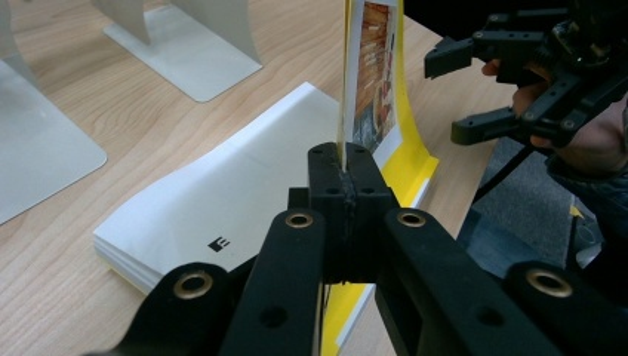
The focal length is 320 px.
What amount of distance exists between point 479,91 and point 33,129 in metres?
0.46

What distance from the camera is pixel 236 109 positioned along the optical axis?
0.959ft

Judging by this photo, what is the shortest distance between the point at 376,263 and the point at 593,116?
0.21 metres

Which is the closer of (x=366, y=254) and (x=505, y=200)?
(x=366, y=254)

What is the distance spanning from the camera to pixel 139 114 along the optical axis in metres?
0.26

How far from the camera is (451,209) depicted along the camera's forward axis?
0.29 metres

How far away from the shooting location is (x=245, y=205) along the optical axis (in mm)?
241

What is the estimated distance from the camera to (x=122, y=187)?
0.738ft

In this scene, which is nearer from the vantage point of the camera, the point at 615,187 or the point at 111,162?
the point at 111,162

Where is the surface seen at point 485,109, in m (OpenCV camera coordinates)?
(0.208, -0.084, 0.390)

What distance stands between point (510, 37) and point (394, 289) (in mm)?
254

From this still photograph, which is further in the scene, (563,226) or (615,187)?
(563,226)

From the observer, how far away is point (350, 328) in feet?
0.69

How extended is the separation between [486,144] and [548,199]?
1.07m

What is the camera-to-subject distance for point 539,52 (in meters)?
0.24

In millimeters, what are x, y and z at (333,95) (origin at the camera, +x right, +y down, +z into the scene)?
(21, -86, 337)

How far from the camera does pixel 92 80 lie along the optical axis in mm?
270

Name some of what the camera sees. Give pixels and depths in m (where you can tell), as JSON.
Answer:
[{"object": "bare white page", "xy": [224, 200], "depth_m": 0.239}, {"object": "cover", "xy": [373, 82]}]
